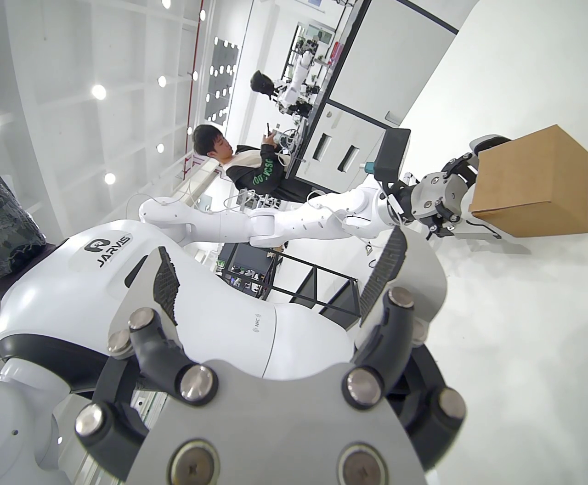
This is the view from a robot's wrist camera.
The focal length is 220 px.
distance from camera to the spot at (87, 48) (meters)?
The spot at (87, 48) sits about 3.277 meters away.
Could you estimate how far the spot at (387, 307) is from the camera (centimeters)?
The spot at (387, 307) sits about 7.4 centimeters away.
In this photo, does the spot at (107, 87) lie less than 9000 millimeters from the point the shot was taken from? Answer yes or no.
Yes.
